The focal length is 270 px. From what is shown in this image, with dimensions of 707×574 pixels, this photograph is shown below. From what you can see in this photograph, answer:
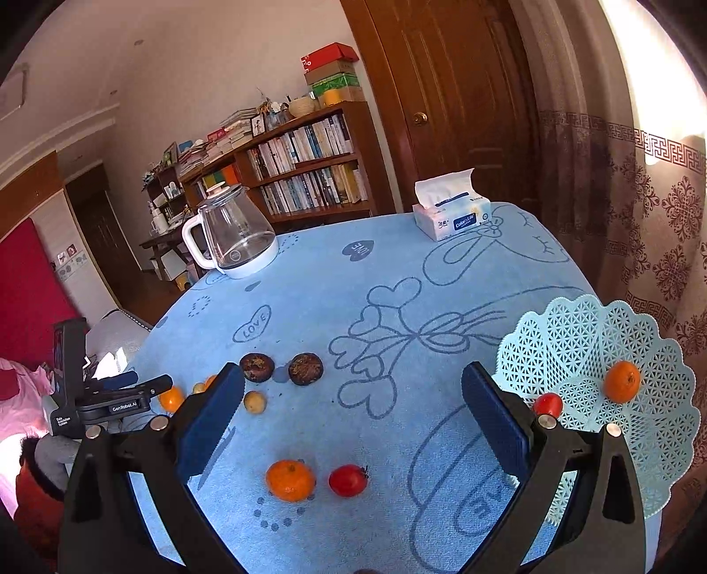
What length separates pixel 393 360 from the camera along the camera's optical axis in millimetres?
278

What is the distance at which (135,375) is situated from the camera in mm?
281

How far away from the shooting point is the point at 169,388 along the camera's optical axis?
25.0 centimetres

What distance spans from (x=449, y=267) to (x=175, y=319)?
1.733 ft

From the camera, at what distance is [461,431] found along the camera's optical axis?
191 mm

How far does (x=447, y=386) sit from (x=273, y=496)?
0.621 feet

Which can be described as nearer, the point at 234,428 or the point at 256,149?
the point at 234,428

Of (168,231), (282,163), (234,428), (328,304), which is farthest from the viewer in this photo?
(168,231)

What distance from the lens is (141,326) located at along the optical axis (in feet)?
4.56

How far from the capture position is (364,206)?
1320mm

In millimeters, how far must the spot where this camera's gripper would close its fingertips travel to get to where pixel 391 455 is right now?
124

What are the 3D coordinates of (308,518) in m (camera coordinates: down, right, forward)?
(0.182, -0.033, 0.157)

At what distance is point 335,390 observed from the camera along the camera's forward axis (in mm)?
267

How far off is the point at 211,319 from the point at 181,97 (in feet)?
7.64

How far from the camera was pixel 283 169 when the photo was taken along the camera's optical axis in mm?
1439

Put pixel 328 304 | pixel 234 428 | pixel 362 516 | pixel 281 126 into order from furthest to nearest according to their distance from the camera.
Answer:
1. pixel 281 126
2. pixel 328 304
3. pixel 234 428
4. pixel 362 516

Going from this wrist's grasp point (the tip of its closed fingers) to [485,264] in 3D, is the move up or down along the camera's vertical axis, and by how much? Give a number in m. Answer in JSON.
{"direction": "up", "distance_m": 0.072}

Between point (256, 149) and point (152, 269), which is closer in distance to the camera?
point (256, 149)

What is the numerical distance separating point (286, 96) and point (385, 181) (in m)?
0.79

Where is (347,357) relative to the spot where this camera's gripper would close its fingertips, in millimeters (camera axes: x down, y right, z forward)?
(41, -5, 172)

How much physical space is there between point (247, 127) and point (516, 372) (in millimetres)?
1681

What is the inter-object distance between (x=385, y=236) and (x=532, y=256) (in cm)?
27.9

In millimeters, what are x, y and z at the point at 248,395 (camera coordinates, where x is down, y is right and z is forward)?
(115, -111, 263)

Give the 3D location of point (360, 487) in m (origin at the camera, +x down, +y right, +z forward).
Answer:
(0.148, 0.007, 0.164)

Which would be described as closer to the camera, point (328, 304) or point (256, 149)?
point (328, 304)

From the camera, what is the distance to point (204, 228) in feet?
1.74

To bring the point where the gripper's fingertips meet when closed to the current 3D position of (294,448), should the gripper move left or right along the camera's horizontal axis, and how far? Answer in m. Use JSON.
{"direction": "left", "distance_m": 0.054}
